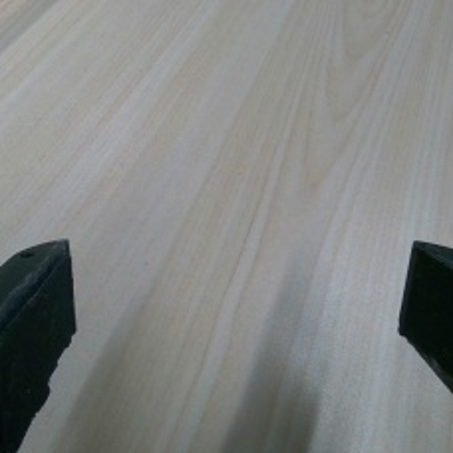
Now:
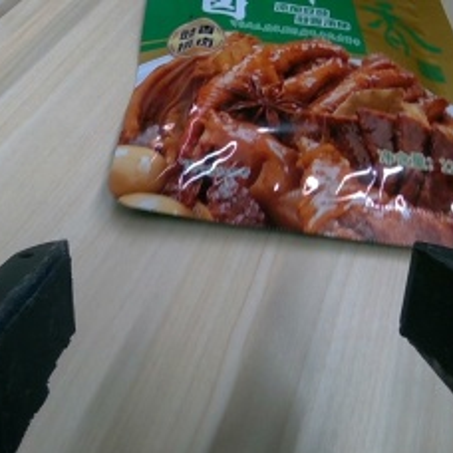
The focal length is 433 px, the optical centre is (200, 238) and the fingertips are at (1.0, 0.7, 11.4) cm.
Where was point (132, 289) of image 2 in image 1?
[120, 257]
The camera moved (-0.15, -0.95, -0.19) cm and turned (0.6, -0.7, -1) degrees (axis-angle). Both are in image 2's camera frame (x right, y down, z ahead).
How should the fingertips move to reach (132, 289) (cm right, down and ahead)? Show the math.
Same point in image 1: (120, 257)
Lens distortion: small
Without the rotation = (120, 257) rotated by (-0.6, 0.7, 1) degrees = (125, 260)
Disparity in y = 260 − 289 = -29 px
Pixels from centre = 260 − 238 = 22 px
Depth = (focal length × move down − pixels from centre × move ahead) ÷ disparity = (433 × (-0.95) − 22 × (-0.19)) ÷ (-29) = (-411.35 − (-4.18)) ÷ (-29) = -407.17 ÷ (-29) = 14.0 cm
Right of the camera = (x − centre x) × depth ÷ focal length = (132 − 200) × 14.0 ÷ 433 = -2.2 cm
Down from the camera = (y − centre y) × depth ÷ focal length = (289 − 238) × 14.0 ÷ 433 = 1.6 cm
From the fingertips = (right, down, depth) − fingertips = (-2.2, 1.6, 14.0) − (1.0, 0.7, 11.4) = (-3.2, 0.9, 2.6) cm
Would closing now pinch that exact spot? no
